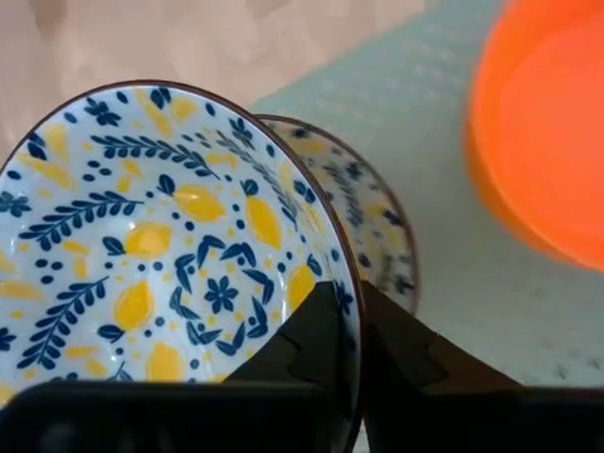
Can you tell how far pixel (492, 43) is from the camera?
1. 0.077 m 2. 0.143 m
2
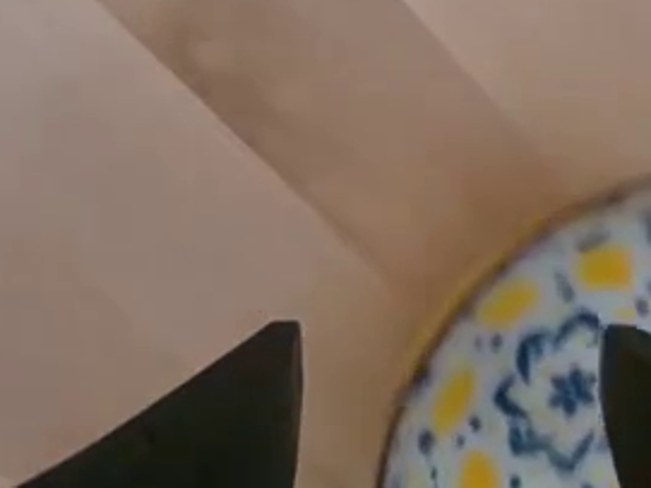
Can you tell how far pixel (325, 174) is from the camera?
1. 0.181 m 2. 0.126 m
1
